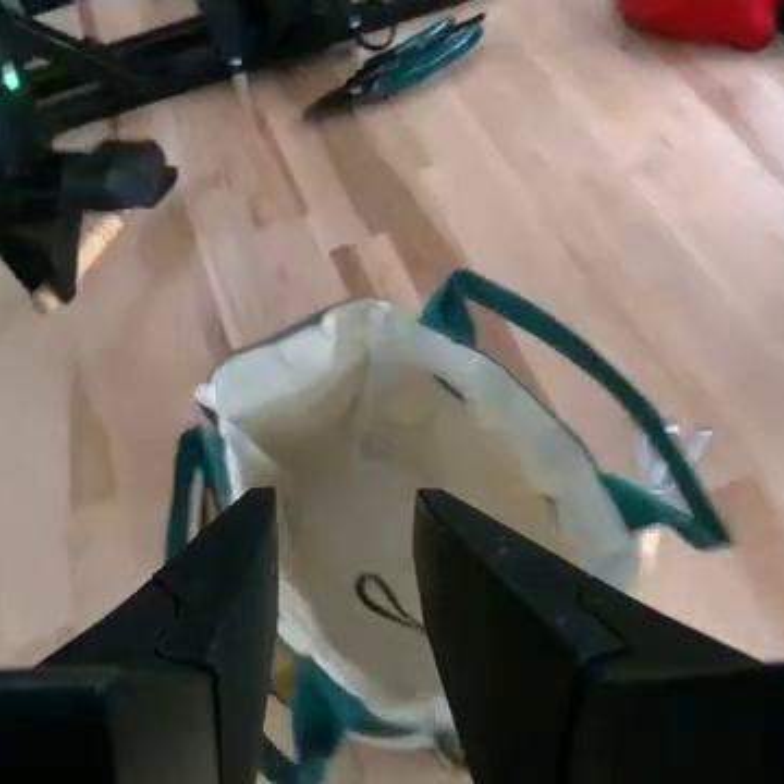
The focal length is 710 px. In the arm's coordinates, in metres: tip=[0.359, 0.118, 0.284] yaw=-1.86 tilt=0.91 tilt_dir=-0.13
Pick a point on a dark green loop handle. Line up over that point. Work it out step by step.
Dark green loop handle: at (467, 290)
Where the gripper would land: (424, 719)
Gap right in the image ≈ 0.039 m
Gap up in the image ≈ 0.160 m
Image right, in the arm's axes = (cos(yaw), sin(yaw)) = (cos(-1.86), sin(-1.86)) = (-0.285, -0.958)
Image up, in the arm's axes = (-sin(yaw), cos(yaw)) = (0.958, -0.285)
Move = gap right * image right + gap up * image up = 0.039 * (-0.285, -0.958) + 0.160 * (0.958, -0.285) = (0.142, -0.083) m
New position = tip + move = (0.359, 0.118) + (0.142, -0.083) = (0.501, 0.035) m
Distance to move = sqrt(0.142^2 + (-0.083)^2) = 0.164 m
Lined up before the move (within 0.02 m)? 0.164 >= 0.02, so no
